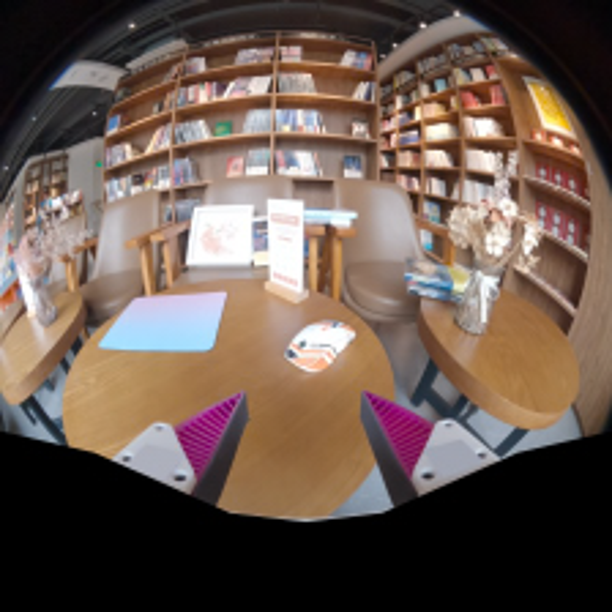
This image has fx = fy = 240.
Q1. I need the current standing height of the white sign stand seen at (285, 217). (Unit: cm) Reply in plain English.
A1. It stands 20.1 cm high.

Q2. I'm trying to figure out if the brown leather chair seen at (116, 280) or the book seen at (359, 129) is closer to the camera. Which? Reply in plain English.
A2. The brown leather chair, I think.

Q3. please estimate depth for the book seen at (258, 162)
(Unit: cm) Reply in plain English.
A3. Depth: 161.7 cm.

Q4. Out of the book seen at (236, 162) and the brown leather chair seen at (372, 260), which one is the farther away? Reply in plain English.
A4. The book, I'd say.

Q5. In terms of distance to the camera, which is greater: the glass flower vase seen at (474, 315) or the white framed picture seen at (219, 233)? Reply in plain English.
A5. The farther one is the white framed picture.

